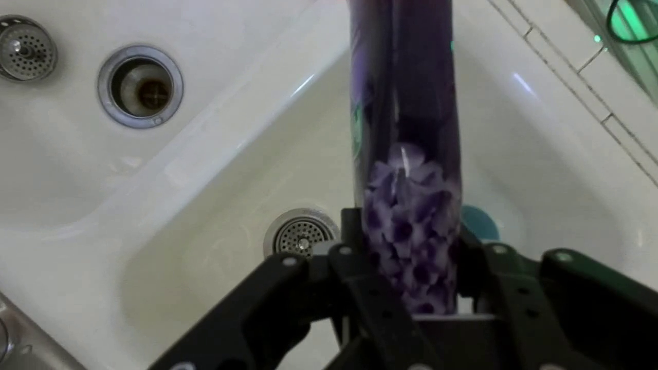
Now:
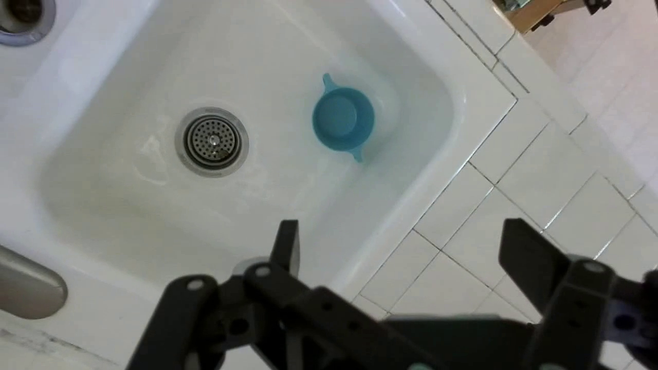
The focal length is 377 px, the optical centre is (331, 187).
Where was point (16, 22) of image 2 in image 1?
[141, 107]
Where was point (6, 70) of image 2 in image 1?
[119, 150]
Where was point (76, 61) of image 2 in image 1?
[199, 147]
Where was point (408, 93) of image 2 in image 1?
[538, 220]
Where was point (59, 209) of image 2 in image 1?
[134, 308]
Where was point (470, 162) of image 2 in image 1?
hidden
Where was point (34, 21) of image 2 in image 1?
[158, 108]
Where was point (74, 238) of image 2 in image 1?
[142, 349]
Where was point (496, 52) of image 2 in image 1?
out of view
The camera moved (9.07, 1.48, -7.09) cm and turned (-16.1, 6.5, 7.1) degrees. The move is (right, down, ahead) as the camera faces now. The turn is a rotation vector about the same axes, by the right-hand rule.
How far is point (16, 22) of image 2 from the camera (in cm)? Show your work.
Match in image 1: (141, 107)
Lens distortion: small
Corrected for the turn = (141, 107) rotated by (16.1, -6.5, -7.1) degrees = (43, 8)
Parallax in x = 43 - 16 = 27 px
Pixels from centre = 43 - 331 = -288 px
Depth = (focal length * move right - pixels from centre * move ahead) / parallax = (377 * 9.07 - (-288) * (-7.09)) / 27 = (3419.39 - 2041.92) / 27 = 1377.47 / 27 = 51.0 cm
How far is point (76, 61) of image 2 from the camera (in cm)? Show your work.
Match in image 1: (199, 147)
Lens distortion: small
Corrected for the turn = (199, 147) rotated by (16.1, -6.5, -7.1) degrees = (126, 51)
Parallax in x = 126 - 76 = 50 px
Pixels from centre = 126 - 331 = -205 px
Depth = (focal length * move right - pixels from centre * move ahead) / parallax = (377 * 9.07 - (-205) * (-7.09)) / 50 = (3419.39 - 1453.45) / 50 = 1965.94 / 50 = 39.3 cm
